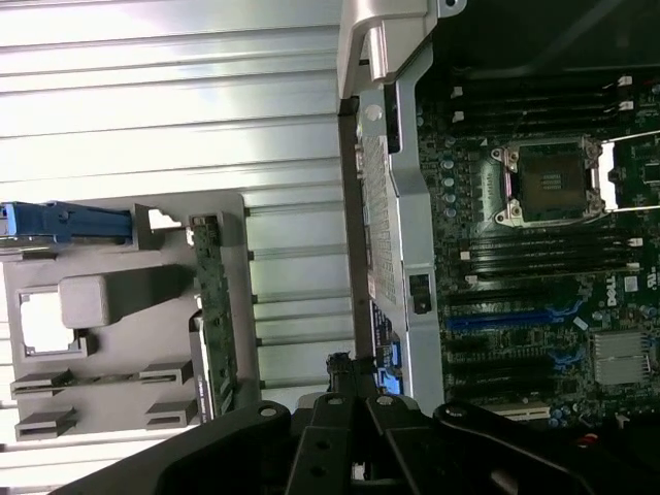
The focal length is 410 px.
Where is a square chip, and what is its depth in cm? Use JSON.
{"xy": [553, 183], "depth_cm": 35.0}
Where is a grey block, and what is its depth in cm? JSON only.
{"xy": [97, 299], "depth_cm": 22.2}
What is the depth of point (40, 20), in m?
0.362
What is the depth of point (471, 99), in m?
0.342
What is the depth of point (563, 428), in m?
0.351
